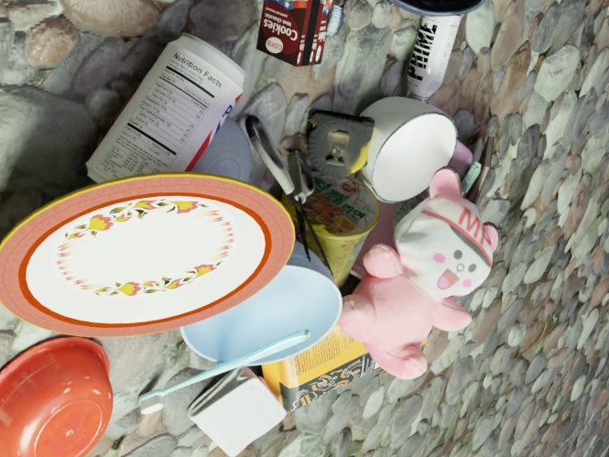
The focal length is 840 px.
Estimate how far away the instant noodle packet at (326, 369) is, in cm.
98.3
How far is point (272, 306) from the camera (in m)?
0.76
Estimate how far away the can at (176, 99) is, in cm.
65.7
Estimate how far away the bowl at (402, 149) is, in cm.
90.5
